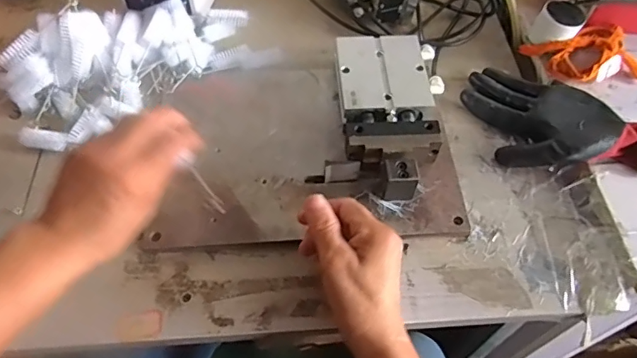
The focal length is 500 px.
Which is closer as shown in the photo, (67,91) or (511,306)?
(511,306)

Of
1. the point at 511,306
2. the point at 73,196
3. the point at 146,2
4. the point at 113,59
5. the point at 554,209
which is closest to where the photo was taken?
the point at 73,196

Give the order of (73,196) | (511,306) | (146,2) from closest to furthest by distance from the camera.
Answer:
(73,196) → (511,306) → (146,2)

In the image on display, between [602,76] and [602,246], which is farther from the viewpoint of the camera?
[602,76]

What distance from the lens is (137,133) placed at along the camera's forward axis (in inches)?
16.10

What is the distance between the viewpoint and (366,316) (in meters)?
0.383

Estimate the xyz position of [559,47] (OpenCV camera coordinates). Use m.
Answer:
(0.297, -0.162, 0.610)

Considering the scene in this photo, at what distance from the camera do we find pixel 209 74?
60.2 centimetres

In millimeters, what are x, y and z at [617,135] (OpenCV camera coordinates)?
(315, -45, 521)

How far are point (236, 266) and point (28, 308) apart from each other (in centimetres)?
17.0

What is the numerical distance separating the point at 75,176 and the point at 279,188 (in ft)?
0.633

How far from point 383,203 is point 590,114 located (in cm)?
25.3

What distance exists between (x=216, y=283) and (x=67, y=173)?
16.1 centimetres

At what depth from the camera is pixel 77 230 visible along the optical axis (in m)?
0.392

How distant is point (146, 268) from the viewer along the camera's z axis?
1.563 feet

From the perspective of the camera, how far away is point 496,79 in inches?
23.44

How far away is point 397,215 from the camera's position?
0.500 meters

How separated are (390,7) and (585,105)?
10.40 inches

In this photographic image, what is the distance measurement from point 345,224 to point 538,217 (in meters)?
0.225

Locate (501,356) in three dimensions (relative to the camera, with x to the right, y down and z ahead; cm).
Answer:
(33.2, 32.1, 90.8)

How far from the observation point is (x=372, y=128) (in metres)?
0.511

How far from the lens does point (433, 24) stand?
67.6 centimetres

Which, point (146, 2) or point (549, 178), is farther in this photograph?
point (146, 2)
